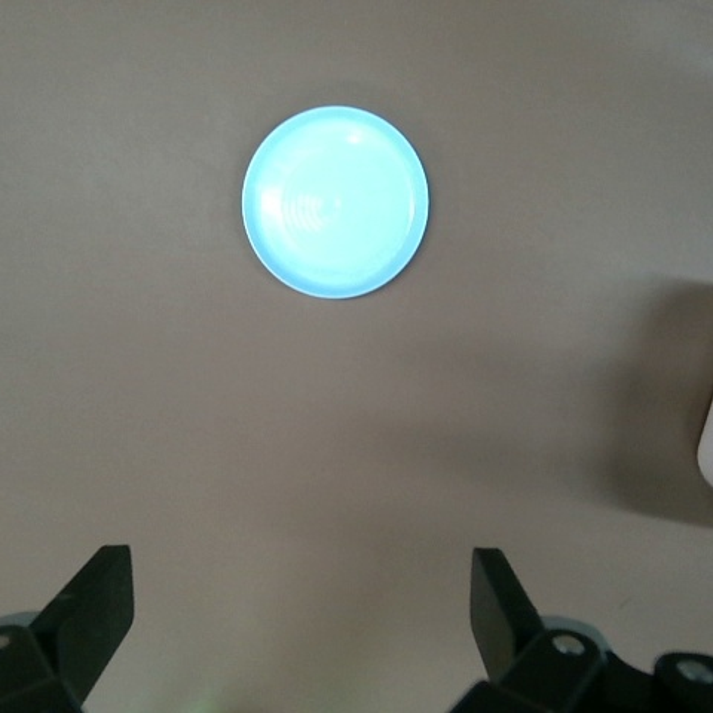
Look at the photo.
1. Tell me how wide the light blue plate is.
18.3 cm.
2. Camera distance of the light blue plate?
58.1 cm.
